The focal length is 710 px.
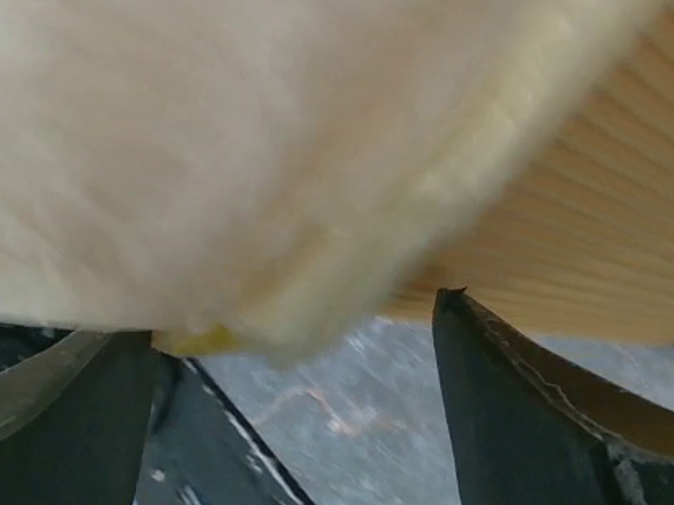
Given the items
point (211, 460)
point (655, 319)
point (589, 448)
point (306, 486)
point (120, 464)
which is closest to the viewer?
point (589, 448)

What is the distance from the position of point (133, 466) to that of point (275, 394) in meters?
0.311

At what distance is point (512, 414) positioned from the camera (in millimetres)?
95

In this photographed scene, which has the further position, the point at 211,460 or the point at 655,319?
the point at 211,460

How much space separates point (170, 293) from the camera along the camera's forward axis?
11.8 centimetres

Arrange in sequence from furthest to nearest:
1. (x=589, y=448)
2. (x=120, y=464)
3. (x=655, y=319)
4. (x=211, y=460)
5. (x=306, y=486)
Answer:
(x=211, y=460)
(x=306, y=486)
(x=655, y=319)
(x=120, y=464)
(x=589, y=448)

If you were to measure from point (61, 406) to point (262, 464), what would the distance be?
0.359 m

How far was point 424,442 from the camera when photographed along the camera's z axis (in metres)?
0.345

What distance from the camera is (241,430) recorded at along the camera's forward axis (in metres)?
0.453

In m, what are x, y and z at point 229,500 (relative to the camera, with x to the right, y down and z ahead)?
(-0.068, 0.155, 0.445)

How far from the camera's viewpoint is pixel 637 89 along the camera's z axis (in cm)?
12.1

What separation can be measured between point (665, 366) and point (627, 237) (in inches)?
5.14

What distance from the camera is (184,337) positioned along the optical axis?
0.414 ft

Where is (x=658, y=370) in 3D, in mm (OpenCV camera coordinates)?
(120, 44, 272)

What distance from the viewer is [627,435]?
0.077m

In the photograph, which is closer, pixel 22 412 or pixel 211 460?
pixel 22 412

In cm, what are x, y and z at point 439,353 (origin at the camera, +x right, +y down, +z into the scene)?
(2.1, 2.1, 14.7)

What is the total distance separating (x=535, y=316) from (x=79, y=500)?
0.403 feet

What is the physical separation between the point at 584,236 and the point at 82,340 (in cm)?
10.4

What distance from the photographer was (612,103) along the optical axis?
0.121m

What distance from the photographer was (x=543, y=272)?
0.529 feet

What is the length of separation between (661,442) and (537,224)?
7.2 cm

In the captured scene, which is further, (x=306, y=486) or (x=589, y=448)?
(x=306, y=486)
